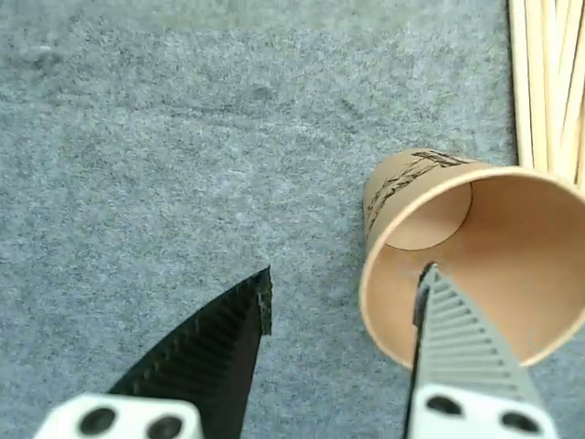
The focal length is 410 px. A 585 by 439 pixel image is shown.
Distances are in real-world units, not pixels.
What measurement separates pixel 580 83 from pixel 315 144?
122mm

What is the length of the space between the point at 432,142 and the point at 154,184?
139mm

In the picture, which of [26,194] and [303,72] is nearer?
[303,72]

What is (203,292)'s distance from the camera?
0.232 metres

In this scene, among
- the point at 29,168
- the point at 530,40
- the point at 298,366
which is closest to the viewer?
the point at 530,40

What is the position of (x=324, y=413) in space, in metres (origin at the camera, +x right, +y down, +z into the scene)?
(0.021, 0.124, 0.263)

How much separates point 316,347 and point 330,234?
7.4 centimetres

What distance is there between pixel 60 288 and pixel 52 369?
62 mm

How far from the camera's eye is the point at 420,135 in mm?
196

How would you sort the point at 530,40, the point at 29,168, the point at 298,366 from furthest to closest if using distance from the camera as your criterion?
the point at 298,366
the point at 29,168
the point at 530,40

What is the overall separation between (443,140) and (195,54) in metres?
0.122

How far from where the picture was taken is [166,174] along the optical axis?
0.208 metres

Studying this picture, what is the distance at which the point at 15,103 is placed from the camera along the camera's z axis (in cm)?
20.0

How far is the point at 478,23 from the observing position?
0.585ft

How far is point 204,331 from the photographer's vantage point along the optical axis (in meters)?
0.103

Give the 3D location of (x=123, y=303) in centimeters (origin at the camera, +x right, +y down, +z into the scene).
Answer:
(-9.6, 4.8, 23.7)

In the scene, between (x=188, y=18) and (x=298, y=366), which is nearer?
(x=188, y=18)

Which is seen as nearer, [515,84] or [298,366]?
[515,84]

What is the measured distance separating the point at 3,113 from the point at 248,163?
12.2 centimetres

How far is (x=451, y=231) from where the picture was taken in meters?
0.210

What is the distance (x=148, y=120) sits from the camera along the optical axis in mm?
199

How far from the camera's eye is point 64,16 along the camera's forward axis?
18.6cm

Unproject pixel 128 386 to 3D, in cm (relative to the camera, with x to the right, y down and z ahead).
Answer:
(-3.3, 3.4, 8.4)
